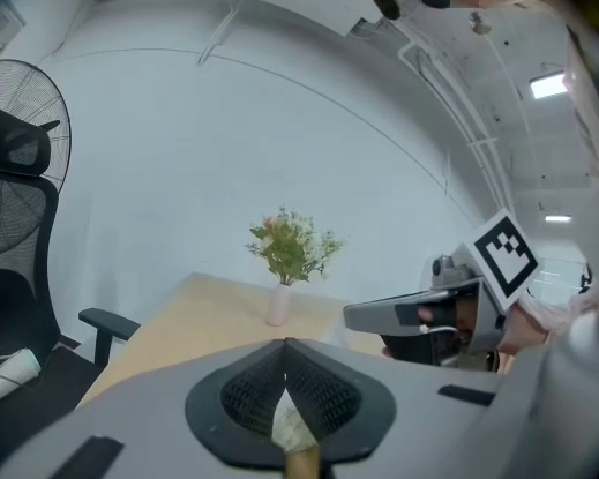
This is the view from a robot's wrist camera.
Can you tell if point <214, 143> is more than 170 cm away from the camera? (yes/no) No.
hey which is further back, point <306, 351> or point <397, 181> point <397, 181>
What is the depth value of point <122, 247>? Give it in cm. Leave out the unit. 63.7
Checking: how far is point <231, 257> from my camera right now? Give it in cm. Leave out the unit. 85.8
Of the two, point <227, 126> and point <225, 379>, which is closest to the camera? point <225, 379>
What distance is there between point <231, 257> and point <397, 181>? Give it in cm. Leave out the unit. 140.9
